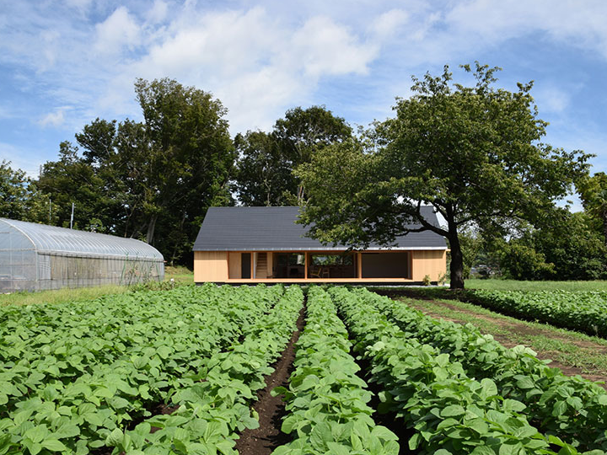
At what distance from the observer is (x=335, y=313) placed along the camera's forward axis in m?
8.68

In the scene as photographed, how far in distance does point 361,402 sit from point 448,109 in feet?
44.0

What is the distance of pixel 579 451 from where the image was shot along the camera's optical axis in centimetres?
329

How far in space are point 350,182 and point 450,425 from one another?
48.7ft

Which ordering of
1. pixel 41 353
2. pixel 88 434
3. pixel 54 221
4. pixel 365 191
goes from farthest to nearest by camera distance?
pixel 54 221, pixel 365 191, pixel 41 353, pixel 88 434

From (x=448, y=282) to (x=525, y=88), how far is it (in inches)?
599

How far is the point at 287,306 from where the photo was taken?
9610 millimetres

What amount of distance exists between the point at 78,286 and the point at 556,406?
791 inches

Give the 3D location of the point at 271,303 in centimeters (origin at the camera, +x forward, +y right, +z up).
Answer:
(1287, -90, -213)

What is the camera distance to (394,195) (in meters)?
16.7

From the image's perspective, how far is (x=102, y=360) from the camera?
5171mm

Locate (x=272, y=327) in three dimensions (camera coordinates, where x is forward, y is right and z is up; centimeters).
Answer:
(674, -45, -146)

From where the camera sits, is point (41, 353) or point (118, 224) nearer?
point (41, 353)

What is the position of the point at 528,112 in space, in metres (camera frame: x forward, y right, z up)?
(16.01, 7.95, 4.07)

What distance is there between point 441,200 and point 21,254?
52.7 ft

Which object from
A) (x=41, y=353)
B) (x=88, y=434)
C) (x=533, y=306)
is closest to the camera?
(x=88, y=434)

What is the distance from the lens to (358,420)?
2.86m

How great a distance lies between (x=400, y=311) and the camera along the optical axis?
8.34 meters

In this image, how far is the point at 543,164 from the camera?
49.3 ft

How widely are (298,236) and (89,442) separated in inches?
1052

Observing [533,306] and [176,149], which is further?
[176,149]

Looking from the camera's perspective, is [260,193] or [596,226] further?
[260,193]

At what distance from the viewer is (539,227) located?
1661cm
